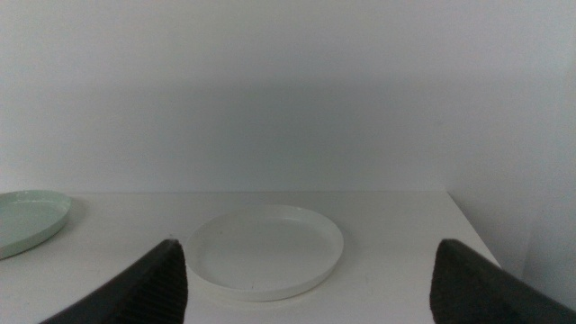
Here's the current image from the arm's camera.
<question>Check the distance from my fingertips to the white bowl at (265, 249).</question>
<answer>That's about 38.9 cm.</answer>
